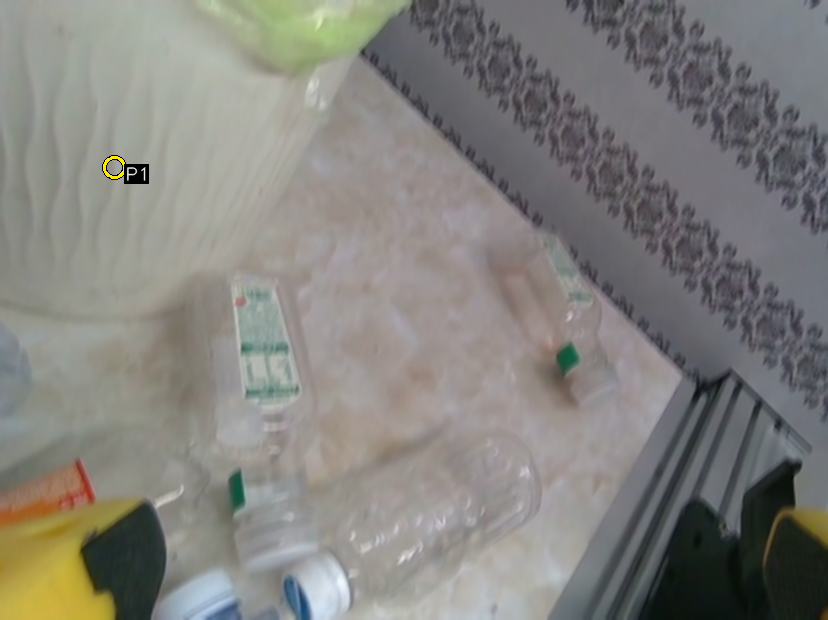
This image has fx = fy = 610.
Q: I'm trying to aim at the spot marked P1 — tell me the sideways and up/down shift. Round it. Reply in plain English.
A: Needs 6 inches to the left and 0 inches up to point at the spot marked P1.
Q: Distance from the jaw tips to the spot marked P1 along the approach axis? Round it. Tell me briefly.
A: 8 inches forward.
